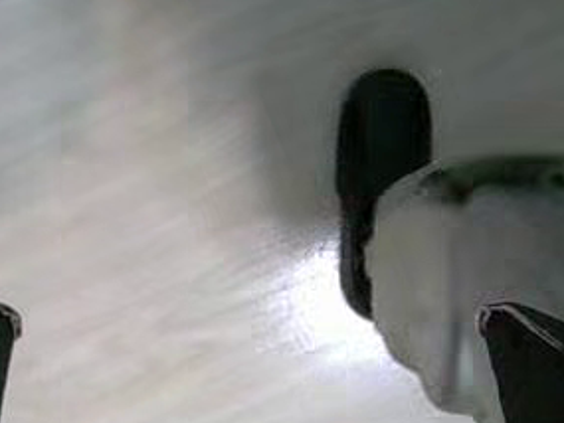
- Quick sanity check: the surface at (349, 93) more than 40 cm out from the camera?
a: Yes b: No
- a
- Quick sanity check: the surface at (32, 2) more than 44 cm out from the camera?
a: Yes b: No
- a
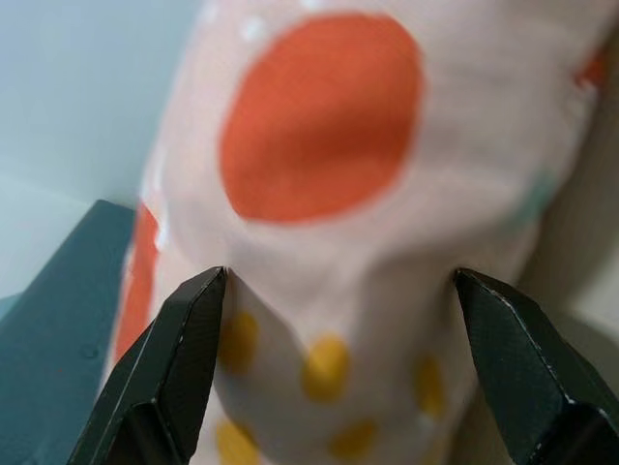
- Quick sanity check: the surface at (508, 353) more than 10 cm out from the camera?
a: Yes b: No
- b
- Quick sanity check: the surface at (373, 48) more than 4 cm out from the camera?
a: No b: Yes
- b
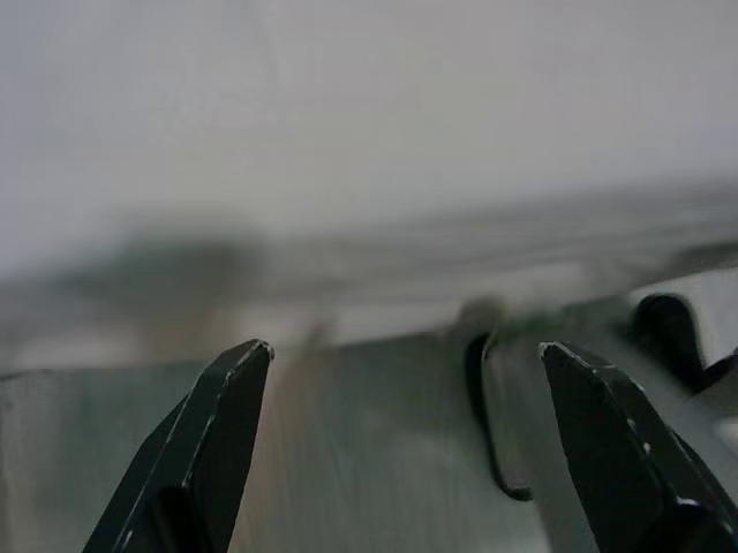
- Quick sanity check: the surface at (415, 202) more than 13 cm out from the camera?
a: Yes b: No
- a
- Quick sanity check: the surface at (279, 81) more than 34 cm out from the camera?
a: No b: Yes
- a
